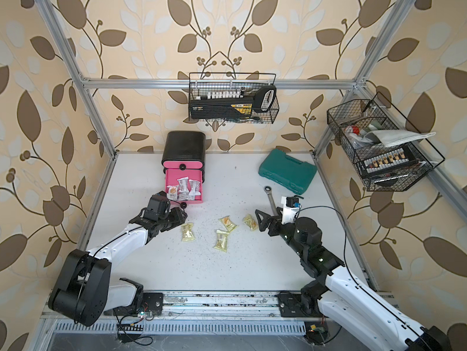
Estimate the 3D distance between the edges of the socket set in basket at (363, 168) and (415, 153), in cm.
13.2
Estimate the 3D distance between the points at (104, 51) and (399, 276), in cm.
137.4
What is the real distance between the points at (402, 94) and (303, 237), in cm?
61.9
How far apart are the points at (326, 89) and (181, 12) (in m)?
0.695
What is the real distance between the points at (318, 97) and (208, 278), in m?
0.929
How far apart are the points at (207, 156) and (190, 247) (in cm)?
53.4
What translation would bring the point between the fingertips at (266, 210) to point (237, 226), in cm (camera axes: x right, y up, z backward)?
-8.5, -9.3, -12.8
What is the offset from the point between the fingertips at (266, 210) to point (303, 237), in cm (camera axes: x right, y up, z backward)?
4.4, -4.1, 20.3
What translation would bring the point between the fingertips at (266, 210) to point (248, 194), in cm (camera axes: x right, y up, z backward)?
-1.3, 3.6, -24.3
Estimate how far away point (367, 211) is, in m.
0.900
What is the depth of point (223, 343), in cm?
69.0
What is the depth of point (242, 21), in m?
0.773
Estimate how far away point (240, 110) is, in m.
0.848
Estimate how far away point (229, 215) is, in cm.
97.5
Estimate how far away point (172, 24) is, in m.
0.780
